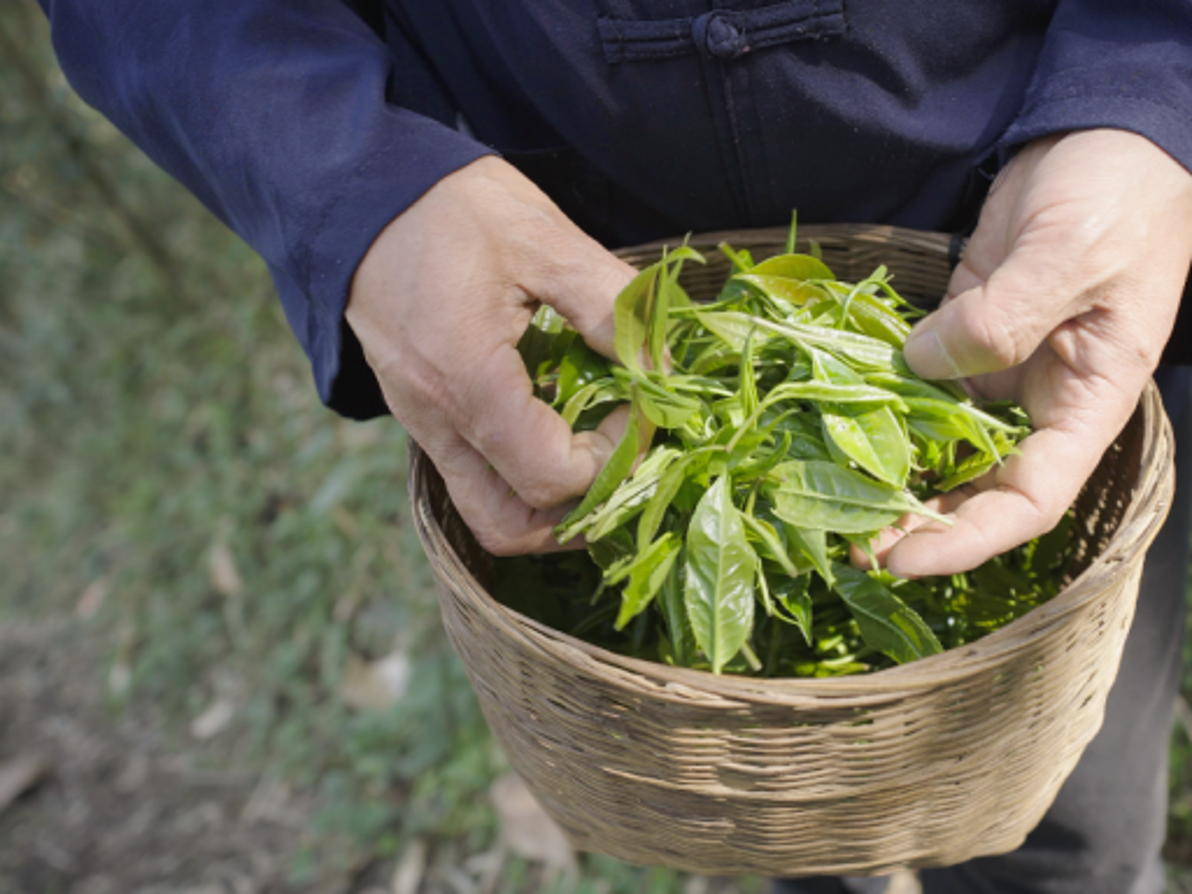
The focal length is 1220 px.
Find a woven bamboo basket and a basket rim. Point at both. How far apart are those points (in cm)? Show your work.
Woven bamboo basket: at (816, 736), depth ≈ 44.5 cm
Basket rim: at (848, 685), depth ≈ 43.9 cm
Offset across the image ≈ 2.3 cm
Depth offset = 44.5 − 43.9 = 0.6 cm
Straight-line distance = √(offset across the image² + depth offset²) = √(2.3² + 0.6²) = 2.4 cm
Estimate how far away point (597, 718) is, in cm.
46.1
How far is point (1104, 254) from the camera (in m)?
0.47
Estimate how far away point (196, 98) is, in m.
0.49
